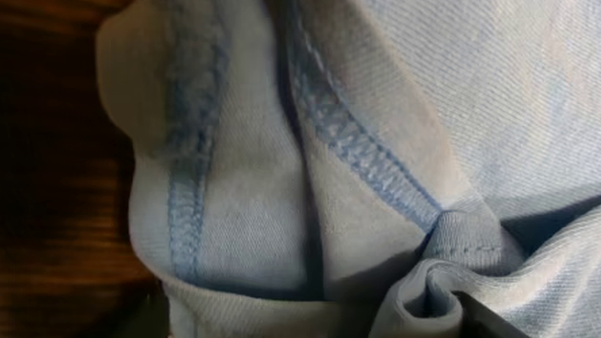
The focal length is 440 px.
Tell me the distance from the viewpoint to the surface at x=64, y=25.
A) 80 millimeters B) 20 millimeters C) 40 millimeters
A
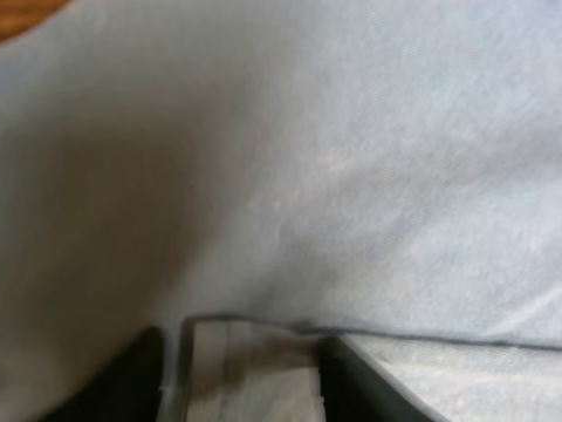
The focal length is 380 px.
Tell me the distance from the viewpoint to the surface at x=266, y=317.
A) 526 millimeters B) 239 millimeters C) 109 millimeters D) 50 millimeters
C
